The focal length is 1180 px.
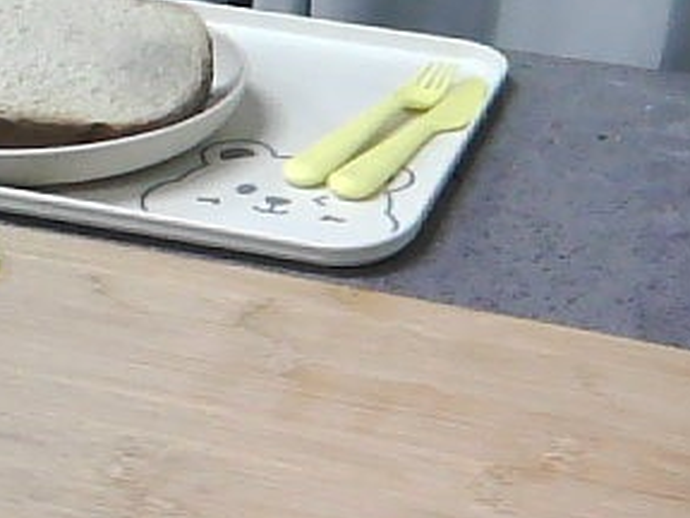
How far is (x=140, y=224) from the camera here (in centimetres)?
50.5

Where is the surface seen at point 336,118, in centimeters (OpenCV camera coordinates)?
(-0.4, -7.3, 62.5)

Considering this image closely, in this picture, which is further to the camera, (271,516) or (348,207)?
(348,207)

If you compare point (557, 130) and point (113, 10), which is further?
point (557, 130)

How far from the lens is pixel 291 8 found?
77.0 centimetres

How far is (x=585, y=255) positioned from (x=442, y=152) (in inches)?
4.33

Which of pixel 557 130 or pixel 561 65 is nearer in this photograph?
pixel 557 130

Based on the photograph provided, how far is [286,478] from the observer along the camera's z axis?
0.35m

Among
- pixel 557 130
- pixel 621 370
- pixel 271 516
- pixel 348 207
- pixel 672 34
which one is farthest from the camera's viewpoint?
pixel 672 34

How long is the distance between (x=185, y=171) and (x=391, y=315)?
174mm

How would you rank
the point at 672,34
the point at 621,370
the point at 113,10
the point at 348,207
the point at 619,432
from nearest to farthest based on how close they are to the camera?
the point at 619,432
the point at 621,370
the point at 348,207
the point at 113,10
the point at 672,34

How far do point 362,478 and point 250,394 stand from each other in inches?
2.22

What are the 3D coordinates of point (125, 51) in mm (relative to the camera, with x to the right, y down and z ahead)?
(-98, -93, 560)

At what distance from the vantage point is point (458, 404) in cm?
37.9

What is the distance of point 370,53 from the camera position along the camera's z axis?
0.70 metres

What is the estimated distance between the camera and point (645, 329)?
0.45 meters

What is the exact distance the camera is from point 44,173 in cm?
52.2

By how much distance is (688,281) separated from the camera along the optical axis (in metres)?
0.49

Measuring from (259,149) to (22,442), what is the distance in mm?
254

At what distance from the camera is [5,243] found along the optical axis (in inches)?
18.53

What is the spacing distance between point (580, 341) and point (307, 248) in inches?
4.99

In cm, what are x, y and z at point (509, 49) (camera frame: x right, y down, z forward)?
(10.8, -13.7, 78.0)

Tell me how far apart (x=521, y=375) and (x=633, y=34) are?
389mm
